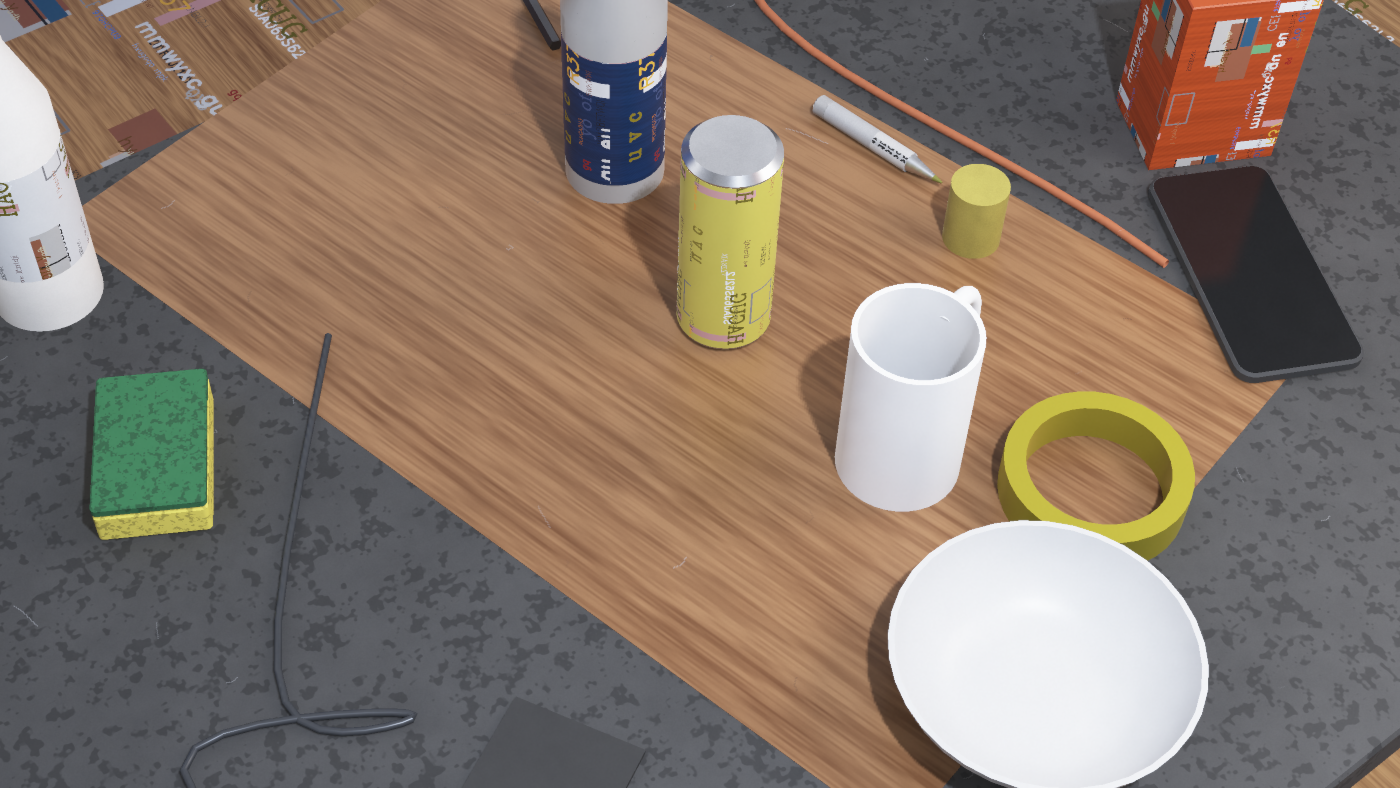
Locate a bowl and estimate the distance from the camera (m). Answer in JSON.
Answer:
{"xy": [1047, 657], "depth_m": 1.006}

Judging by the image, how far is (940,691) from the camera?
38.87 inches

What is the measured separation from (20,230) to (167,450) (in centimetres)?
14.3

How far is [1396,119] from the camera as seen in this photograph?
126.7 cm

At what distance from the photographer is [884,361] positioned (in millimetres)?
1067

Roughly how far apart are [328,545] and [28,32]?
1760mm

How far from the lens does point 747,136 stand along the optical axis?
1048 mm

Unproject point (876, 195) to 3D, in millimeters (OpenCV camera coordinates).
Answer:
(105, -118, 1212)

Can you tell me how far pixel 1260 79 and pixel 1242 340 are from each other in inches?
6.46

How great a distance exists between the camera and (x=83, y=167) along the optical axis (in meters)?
2.433

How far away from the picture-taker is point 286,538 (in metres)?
1.039

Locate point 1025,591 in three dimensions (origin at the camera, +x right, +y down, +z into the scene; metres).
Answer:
(0.163, 0.099, 1.022)

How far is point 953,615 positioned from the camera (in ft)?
3.316

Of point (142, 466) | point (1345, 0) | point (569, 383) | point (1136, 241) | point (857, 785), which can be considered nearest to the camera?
point (857, 785)

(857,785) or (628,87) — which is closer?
(857,785)

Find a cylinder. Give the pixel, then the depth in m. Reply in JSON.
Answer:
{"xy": [976, 211], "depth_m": 1.152}

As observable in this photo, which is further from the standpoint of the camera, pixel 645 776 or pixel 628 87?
pixel 628 87

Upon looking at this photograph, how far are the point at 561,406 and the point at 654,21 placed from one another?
216 mm

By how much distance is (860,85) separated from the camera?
4.163 ft
